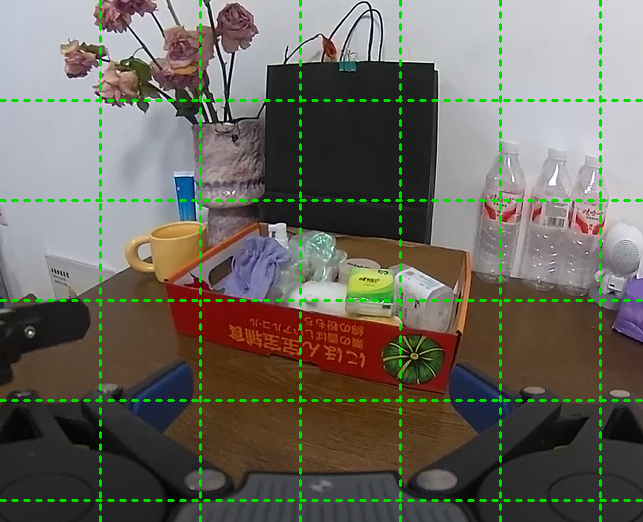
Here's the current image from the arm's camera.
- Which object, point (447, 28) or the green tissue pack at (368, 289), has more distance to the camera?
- My answer is point (447, 28).
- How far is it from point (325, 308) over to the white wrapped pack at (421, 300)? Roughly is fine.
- 11cm or so.
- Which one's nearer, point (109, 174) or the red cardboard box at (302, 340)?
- That's the red cardboard box at (302, 340).
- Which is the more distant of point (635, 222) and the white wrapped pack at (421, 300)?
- The farther one is point (635, 222).
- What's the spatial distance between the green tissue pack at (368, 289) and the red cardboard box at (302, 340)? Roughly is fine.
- Looks like 8cm.
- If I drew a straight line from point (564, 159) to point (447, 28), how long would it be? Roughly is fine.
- Estimated: 27cm.
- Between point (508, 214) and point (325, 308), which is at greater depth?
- That's point (508, 214).
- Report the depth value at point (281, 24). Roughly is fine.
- 61cm or so.
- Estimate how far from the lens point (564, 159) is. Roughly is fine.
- That's 50cm.
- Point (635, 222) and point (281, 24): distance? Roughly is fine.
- Approximately 70cm.
